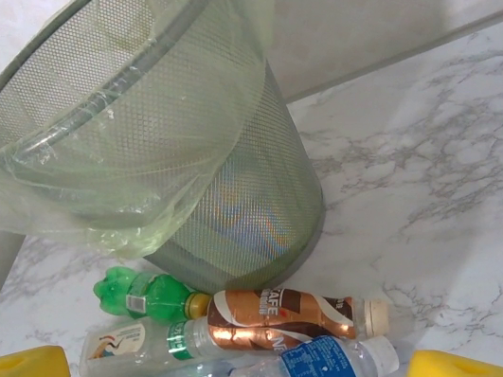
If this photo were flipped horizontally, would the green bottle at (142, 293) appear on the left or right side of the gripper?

right

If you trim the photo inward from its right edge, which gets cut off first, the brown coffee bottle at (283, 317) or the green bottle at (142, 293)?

the brown coffee bottle

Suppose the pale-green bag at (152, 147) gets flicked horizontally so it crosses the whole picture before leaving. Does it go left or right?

right

